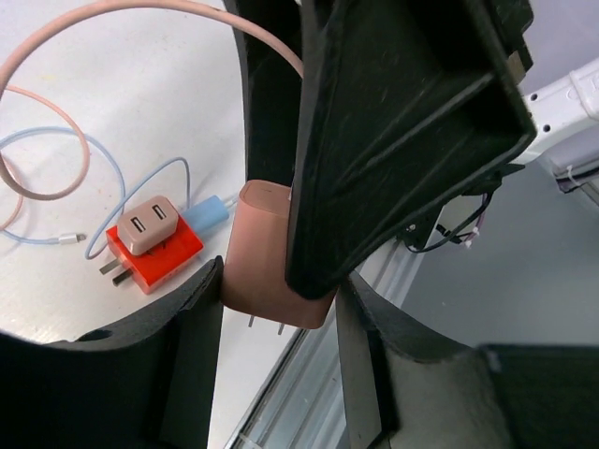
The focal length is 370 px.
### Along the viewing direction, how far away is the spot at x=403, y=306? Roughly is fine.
0.47 meters

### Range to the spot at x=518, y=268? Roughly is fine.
0.58 meters

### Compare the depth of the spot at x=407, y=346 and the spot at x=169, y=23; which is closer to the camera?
the spot at x=407, y=346

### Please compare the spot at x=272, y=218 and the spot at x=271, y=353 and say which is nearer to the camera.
the spot at x=272, y=218

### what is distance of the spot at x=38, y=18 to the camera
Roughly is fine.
0.39 meters

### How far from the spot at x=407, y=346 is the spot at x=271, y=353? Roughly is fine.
0.34 meters

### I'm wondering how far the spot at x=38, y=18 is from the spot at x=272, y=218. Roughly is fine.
0.44 meters

